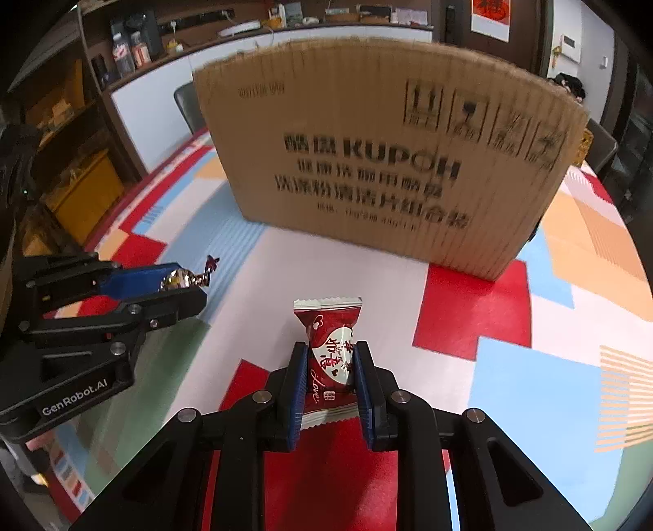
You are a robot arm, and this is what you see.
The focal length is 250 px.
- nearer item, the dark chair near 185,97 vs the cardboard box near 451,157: cardboard box
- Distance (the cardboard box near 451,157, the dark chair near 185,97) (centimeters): 85.9
